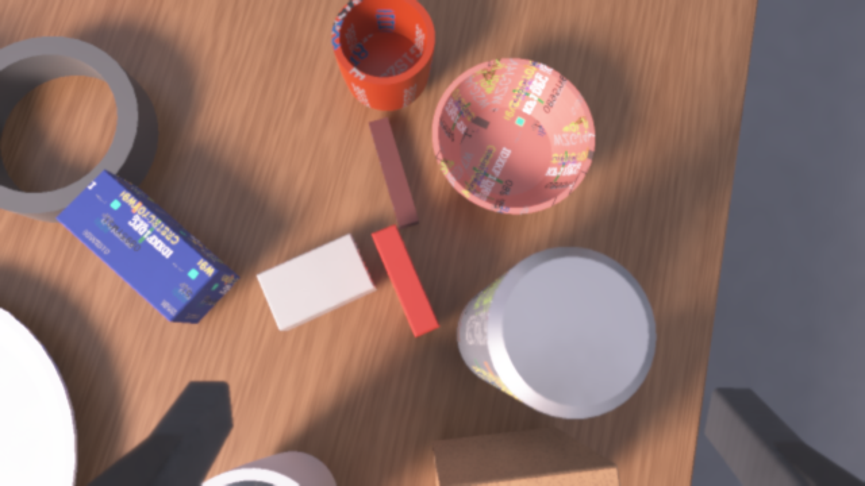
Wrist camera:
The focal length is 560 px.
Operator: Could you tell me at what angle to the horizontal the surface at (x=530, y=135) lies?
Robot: 0°
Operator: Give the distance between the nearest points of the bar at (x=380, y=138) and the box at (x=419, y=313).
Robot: 5 millimetres
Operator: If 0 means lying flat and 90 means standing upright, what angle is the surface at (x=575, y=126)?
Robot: 64°
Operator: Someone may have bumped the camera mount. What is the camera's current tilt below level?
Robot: 80°
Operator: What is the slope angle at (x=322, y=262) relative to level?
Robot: 0°
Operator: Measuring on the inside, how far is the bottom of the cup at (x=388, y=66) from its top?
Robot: 31 millimetres
